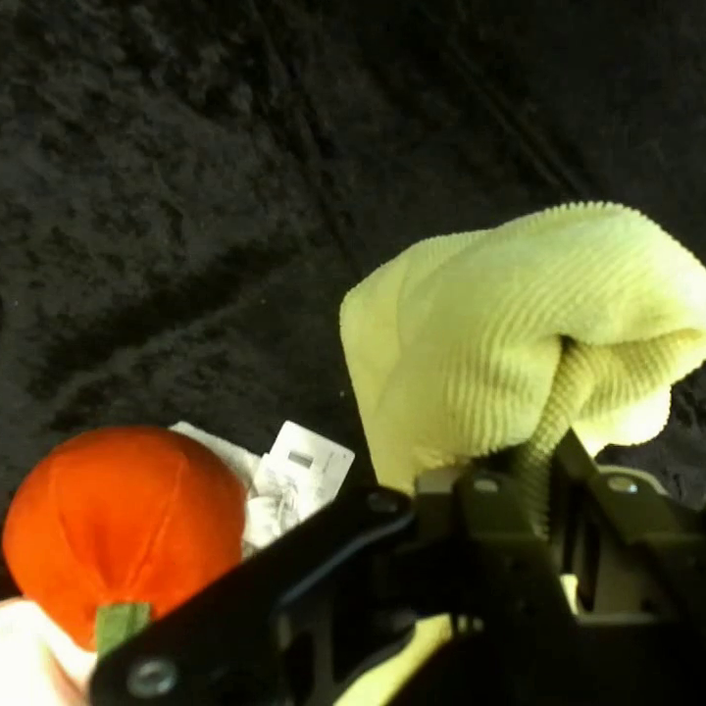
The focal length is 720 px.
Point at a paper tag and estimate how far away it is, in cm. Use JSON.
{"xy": [312, 452], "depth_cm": 30.1}
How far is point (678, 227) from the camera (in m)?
0.30
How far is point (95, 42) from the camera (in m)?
0.26
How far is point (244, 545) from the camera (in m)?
0.29
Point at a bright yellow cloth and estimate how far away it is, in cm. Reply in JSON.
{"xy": [529, 327], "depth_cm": 13.4}
